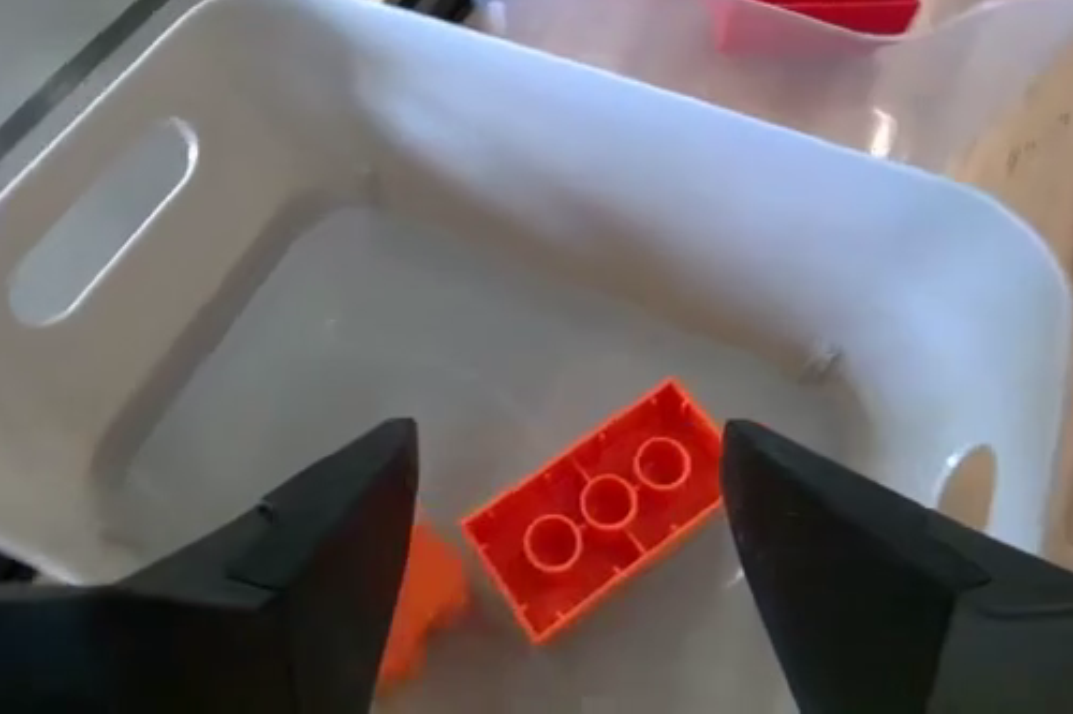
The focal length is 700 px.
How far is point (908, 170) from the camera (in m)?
0.132
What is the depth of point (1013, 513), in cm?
10.6
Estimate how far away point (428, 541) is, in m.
0.174
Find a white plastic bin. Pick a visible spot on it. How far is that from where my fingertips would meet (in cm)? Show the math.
Where the fingertips would meet: at (582, 456), depth ≈ 11.0 cm
White plastic bin: at (473, 234), depth ≈ 21.8 cm
Forward = object depth - fingertip depth = 21.8 - 11.0 = 10.8 cm
Right of the fingertips ≈ -2.4 cm
Down from the fingertips ≈ -5.0 cm
Straight-line distance = sqrt(forward^2 + right^2 + down^2) = sqrt(10.8^2 + (-2.4)^2 + (-5.0)^2) = 12.1 cm
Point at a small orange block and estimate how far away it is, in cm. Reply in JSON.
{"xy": [434, 592], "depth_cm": 16.8}
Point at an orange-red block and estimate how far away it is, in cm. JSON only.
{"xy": [601, 511], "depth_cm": 16.4}
